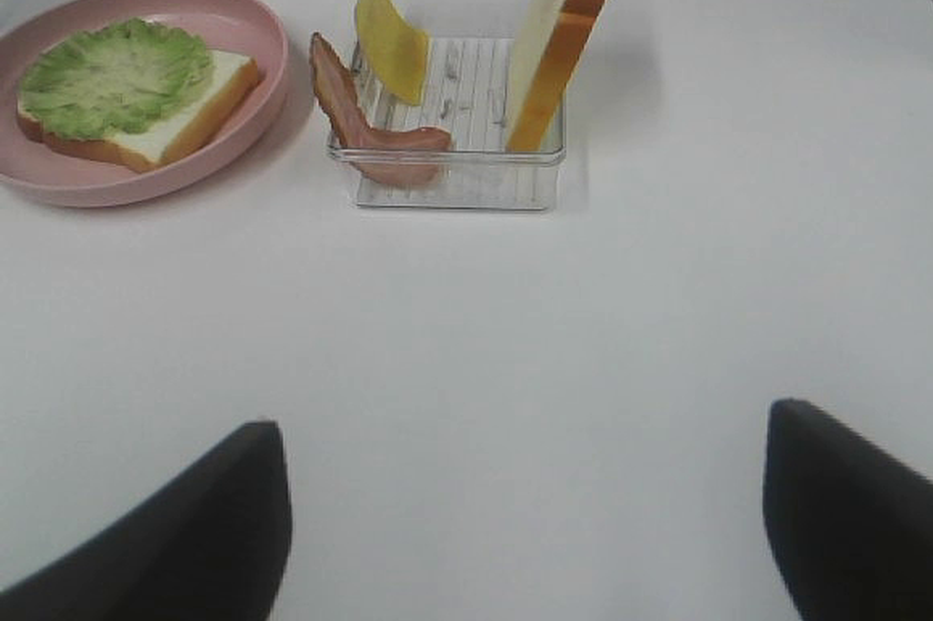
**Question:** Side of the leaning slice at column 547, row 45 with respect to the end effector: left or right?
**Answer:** Right.

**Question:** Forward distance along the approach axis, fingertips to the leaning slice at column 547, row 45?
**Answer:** 34.9 centimetres.

